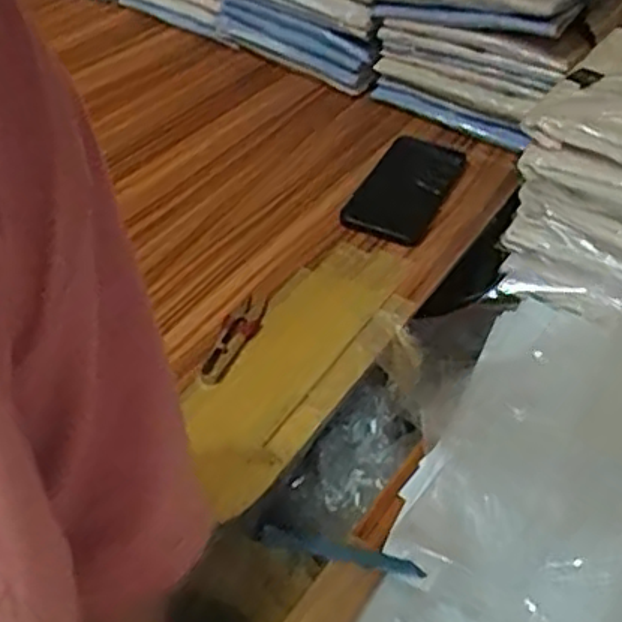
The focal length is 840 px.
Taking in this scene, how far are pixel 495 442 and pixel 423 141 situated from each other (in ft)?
1.567

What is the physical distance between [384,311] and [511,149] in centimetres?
31.3

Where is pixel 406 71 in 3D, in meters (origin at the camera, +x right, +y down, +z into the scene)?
(0.110, -0.275, 0.945)

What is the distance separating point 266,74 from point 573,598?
0.787 m

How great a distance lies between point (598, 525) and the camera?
1.582 ft

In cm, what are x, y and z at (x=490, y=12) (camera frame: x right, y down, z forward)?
(19.2, -31.8, 87.4)

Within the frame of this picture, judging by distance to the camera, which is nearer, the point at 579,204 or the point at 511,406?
the point at 511,406

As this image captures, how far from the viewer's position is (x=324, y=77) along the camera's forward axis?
100.2 cm

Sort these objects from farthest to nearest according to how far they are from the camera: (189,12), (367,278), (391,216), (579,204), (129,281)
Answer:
(189,12)
(391,216)
(367,278)
(579,204)
(129,281)

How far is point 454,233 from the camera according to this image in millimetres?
964

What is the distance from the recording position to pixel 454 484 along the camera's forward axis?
53.4 centimetres

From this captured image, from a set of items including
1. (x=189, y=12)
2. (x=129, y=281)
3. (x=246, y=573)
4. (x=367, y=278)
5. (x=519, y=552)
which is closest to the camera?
(x=129, y=281)

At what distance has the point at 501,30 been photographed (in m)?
0.855

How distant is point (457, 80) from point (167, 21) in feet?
1.427

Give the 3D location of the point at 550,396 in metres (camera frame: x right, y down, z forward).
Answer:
(0.169, 0.060, 0.589)

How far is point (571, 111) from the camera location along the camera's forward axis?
2.042 ft

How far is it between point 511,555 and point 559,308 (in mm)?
268

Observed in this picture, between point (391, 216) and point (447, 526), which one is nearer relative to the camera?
point (447, 526)

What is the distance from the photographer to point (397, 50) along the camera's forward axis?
93.2 centimetres

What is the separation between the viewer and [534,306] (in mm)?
702

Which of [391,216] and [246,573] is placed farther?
[391,216]

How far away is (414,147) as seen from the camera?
95.6 cm

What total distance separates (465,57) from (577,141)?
29.9cm
